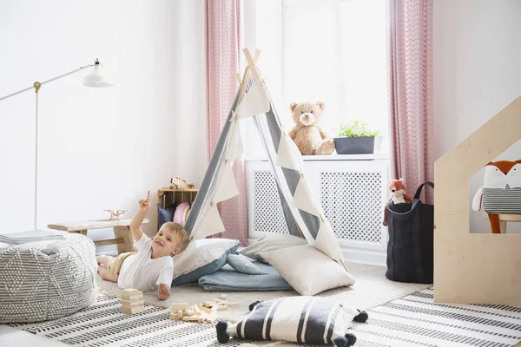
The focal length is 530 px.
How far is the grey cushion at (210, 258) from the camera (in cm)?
302.5
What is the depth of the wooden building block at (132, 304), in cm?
240.0
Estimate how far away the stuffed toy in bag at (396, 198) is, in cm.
326.0
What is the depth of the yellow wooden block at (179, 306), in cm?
235.2
